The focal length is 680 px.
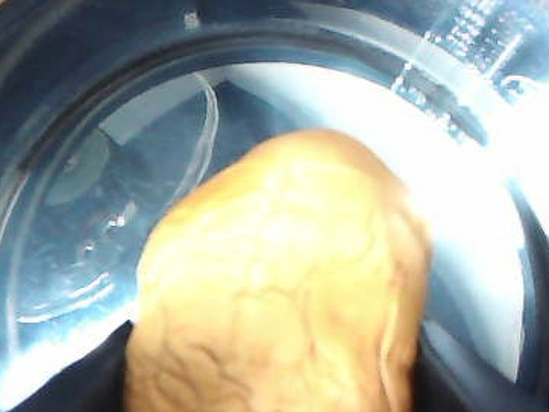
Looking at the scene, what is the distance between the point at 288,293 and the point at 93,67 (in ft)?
0.337

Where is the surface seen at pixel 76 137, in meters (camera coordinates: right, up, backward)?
(-0.052, 0.018, -0.180)

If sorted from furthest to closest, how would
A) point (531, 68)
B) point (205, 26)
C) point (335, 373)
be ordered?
point (205, 26)
point (531, 68)
point (335, 373)

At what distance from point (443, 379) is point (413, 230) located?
22mm

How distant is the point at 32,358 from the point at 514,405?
0.414 ft

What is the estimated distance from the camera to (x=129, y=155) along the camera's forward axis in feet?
0.587

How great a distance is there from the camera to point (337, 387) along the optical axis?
0.093 metres

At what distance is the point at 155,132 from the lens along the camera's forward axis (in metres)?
0.179

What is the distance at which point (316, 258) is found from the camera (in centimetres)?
9.8

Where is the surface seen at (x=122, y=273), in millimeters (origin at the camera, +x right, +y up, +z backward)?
(-39, -17, -177)

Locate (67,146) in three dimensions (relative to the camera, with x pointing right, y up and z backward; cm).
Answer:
(-5.5, 1.6, -18.0)

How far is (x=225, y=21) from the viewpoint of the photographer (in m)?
0.171

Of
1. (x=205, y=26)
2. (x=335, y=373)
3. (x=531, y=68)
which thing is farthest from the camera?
(x=205, y=26)

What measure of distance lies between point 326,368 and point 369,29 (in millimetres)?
98

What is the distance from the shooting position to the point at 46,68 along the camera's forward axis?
0.168m

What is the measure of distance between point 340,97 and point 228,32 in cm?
3.3

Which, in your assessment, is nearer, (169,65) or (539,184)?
(539,184)

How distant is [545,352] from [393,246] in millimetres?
80

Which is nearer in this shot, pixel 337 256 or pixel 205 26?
pixel 337 256

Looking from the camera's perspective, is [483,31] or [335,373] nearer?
[335,373]

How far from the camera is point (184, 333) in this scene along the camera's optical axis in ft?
0.315

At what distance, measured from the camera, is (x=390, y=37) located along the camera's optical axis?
6.45 inches

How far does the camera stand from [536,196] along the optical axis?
6.29 inches
